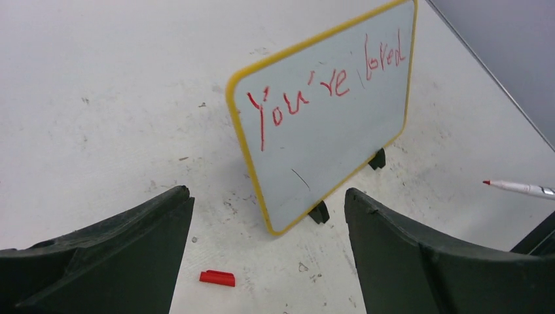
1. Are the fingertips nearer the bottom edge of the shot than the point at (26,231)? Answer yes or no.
No.
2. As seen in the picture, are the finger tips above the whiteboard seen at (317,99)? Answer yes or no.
No.
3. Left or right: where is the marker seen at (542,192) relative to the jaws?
Right.
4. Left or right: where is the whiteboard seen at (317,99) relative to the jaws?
Right.
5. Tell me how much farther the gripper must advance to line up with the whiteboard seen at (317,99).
Approximately 165 mm.
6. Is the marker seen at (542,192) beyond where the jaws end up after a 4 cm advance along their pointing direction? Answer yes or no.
yes
